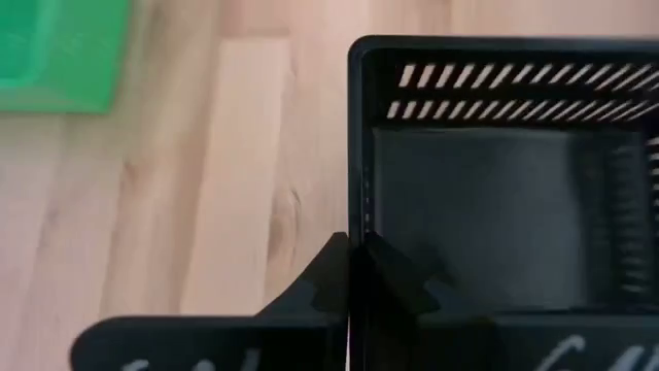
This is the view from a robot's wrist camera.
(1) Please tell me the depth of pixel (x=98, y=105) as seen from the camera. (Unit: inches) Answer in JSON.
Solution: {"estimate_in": 7.4}
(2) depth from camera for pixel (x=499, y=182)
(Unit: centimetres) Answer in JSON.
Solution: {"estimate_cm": 15.1}
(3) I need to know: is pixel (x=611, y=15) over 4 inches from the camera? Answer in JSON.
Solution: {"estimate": true}
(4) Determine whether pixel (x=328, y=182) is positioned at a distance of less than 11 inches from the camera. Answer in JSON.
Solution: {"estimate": true}
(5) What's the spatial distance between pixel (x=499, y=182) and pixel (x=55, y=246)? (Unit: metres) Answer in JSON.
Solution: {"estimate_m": 0.241}
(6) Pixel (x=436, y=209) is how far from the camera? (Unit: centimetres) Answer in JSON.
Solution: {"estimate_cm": 15.0}
